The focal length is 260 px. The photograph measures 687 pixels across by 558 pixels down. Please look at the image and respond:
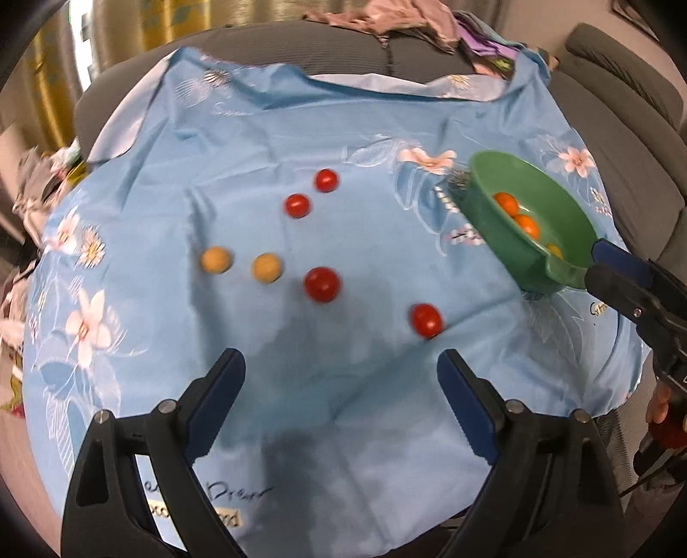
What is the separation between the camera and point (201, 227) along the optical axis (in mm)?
245

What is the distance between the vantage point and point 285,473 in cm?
13.0

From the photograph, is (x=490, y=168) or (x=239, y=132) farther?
(x=239, y=132)

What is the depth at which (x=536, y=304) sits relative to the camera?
0.244 meters

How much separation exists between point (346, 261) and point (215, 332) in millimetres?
138

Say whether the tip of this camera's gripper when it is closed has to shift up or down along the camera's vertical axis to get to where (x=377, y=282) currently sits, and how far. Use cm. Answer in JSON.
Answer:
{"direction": "up", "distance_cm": 3.3}

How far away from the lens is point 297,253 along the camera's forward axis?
0.841 feet

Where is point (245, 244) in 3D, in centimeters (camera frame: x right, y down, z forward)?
(-10.1, -3.7, 25.4)

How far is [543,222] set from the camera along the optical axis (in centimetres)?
31.1

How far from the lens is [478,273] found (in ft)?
0.773

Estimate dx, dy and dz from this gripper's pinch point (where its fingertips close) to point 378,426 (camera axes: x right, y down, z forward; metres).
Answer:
(0.022, 0.060, 0.022)

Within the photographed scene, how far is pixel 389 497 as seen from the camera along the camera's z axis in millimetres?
139

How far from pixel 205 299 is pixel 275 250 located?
0.086 metres

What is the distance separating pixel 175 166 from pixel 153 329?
262mm

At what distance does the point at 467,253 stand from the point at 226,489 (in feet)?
0.969

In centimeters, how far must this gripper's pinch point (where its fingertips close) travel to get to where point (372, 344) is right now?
8.6

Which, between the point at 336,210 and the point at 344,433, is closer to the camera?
the point at 344,433

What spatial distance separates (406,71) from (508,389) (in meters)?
0.678

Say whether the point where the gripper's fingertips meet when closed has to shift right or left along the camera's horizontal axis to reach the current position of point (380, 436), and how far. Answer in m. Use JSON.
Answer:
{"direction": "right", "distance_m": 0.024}

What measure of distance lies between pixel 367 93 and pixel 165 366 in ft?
2.041

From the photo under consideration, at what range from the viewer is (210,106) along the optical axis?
0.387 meters

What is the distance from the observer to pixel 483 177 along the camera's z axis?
30.0cm

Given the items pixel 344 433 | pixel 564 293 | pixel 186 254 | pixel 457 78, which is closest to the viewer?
pixel 344 433

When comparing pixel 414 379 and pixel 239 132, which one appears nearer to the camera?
pixel 414 379

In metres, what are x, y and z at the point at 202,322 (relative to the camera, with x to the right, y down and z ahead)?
(-0.109, 0.032, 0.179)

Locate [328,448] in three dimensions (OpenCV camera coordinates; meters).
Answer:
(-0.010, 0.104, 0.140)

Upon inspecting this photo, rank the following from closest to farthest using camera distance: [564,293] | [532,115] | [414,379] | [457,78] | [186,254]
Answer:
1. [414,379]
2. [186,254]
3. [564,293]
4. [457,78]
5. [532,115]
